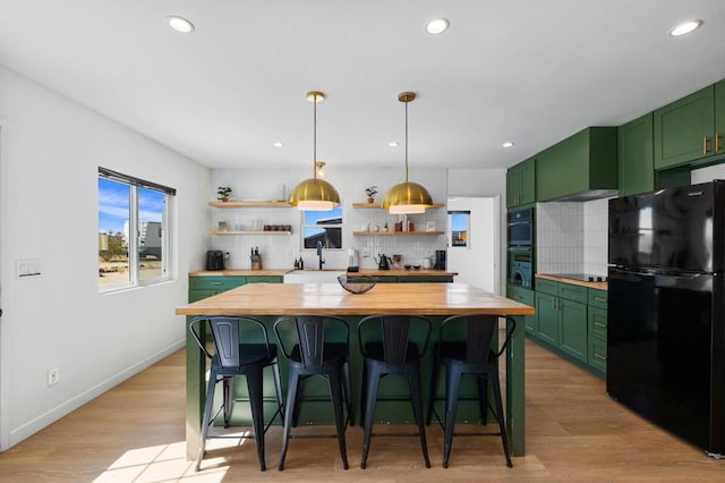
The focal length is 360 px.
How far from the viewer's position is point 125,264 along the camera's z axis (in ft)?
12.1

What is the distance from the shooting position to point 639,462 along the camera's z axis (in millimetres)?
2146

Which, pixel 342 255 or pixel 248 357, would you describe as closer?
pixel 248 357

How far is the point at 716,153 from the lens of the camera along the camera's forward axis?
2.55 m

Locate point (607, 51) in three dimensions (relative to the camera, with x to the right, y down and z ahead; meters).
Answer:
(1.46, -1.13, 2.13)

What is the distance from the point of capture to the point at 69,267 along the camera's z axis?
278 centimetres

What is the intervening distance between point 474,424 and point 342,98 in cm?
262

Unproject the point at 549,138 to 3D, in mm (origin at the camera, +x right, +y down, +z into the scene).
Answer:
(2081, -1138, 3967)

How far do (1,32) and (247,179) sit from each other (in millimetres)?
3636

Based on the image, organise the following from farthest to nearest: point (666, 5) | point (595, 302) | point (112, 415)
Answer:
1. point (595, 302)
2. point (112, 415)
3. point (666, 5)

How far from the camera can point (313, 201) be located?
276 cm

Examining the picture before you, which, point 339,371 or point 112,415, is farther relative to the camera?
point 112,415

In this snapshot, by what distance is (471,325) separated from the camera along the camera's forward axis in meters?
2.06

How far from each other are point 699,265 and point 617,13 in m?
1.59

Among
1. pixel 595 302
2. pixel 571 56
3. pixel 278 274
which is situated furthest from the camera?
pixel 278 274

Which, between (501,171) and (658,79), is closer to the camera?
(658,79)

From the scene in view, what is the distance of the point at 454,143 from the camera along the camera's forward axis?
163 inches

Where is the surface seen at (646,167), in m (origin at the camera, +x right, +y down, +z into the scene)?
(2.53, -0.66, 3.18)

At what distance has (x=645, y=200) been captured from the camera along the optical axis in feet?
8.53

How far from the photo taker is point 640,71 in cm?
240

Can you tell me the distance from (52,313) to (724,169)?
208 inches

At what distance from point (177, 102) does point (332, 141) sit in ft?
5.28

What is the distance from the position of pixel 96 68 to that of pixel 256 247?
341cm
